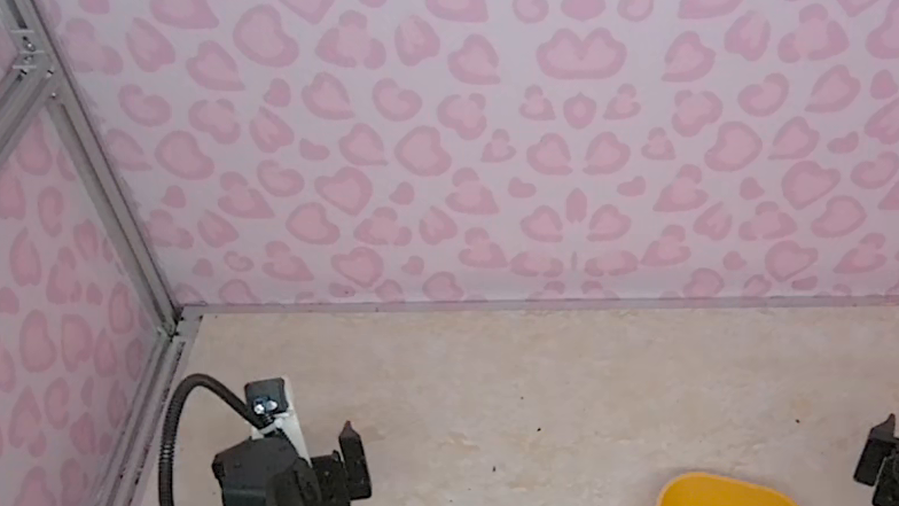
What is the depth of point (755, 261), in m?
1.22
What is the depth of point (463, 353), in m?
1.18
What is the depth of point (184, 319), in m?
1.26
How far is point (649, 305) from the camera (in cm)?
123.1
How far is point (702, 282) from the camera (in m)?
1.25
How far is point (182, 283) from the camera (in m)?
1.24
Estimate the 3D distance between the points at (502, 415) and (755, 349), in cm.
36.8
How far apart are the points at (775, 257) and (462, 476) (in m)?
0.55
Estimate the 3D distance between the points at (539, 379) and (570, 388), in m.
0.05
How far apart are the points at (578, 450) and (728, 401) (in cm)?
21.7
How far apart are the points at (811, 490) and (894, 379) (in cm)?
23.1
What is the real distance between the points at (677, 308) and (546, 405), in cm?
26.5
